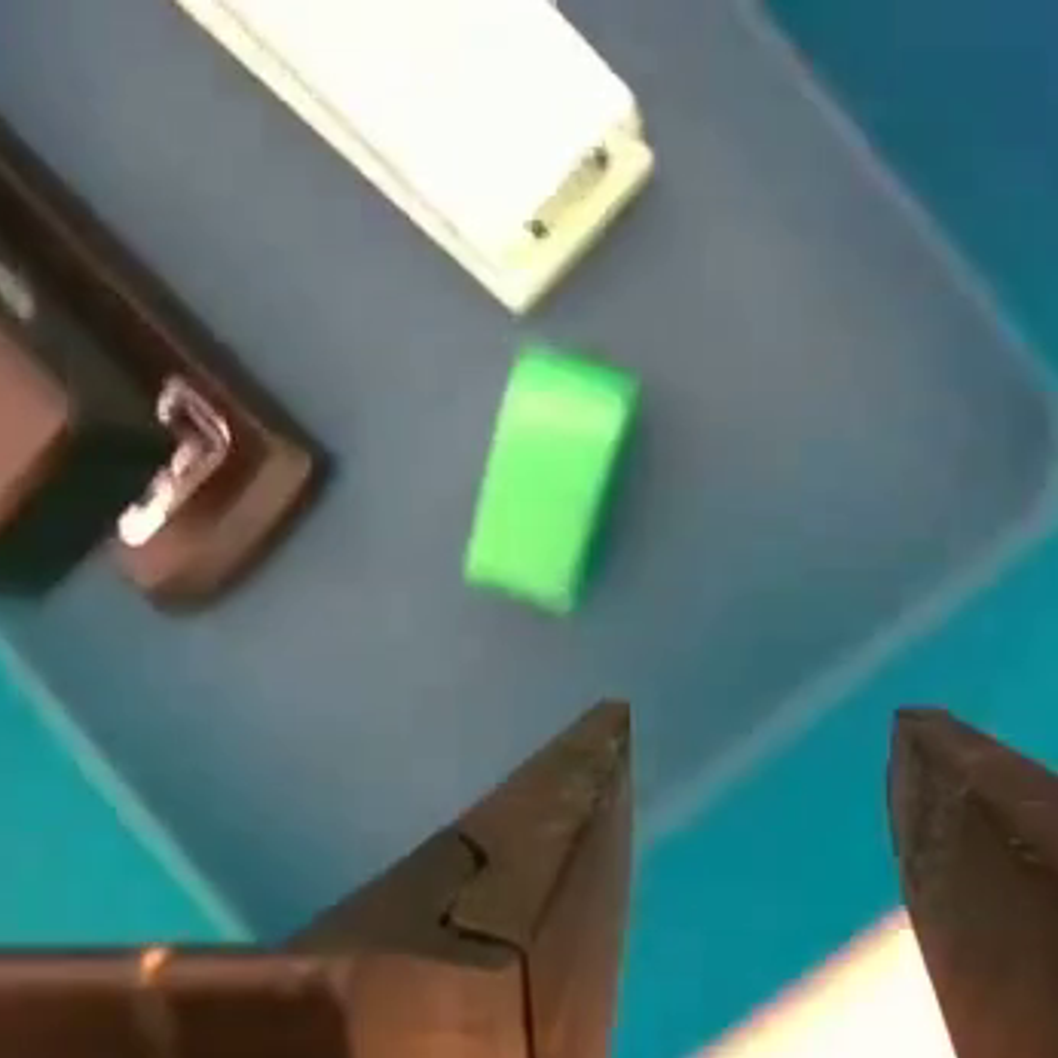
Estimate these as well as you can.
Question: Down or up: in the picture, where is the white stapler at 441,123 compared with the small green stapler at 548,478? Format: JSON
Answer: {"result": "up"}

Question: The small green stapler at 548,478 wider than 3 cm? Format: JSON
Answer: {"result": false}

